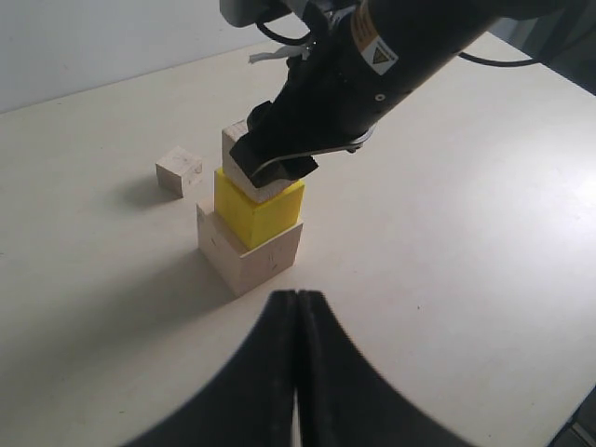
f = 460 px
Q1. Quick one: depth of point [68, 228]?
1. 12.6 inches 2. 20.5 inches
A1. 2

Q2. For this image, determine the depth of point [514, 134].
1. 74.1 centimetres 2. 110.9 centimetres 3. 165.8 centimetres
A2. 1

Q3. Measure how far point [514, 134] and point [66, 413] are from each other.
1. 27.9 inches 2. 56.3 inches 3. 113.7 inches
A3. 1

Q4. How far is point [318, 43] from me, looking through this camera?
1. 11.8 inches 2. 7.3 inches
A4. 1

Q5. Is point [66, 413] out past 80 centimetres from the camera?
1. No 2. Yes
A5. 1

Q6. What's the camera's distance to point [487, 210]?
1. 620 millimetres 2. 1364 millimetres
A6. 1

